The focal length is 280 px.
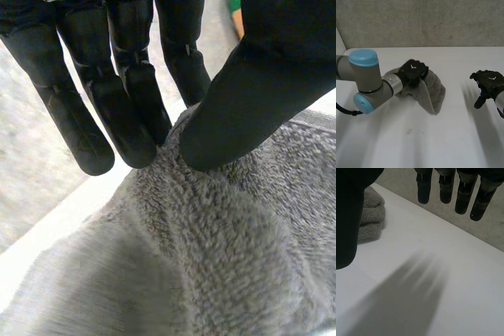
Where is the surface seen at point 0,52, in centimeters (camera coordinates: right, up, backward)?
(-32.5, 22.4, -53.3)

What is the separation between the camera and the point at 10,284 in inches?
15.40

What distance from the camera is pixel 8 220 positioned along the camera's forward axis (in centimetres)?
50.8

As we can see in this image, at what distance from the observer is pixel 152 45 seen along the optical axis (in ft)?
2.78

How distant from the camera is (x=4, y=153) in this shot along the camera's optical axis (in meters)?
0.52

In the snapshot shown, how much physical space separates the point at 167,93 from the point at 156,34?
0.614 ft

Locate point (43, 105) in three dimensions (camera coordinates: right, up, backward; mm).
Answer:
(-262, 131, -581)

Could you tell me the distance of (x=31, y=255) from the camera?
43.6 centimetres

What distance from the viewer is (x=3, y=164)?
1.686 feet

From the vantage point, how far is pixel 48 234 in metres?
0.47

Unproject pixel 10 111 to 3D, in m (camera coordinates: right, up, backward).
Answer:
(-0.305, 0.110, -0.534)

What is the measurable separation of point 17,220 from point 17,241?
0.04 metres

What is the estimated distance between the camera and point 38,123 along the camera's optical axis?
1.870 ft

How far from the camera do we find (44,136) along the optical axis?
0.57 meters
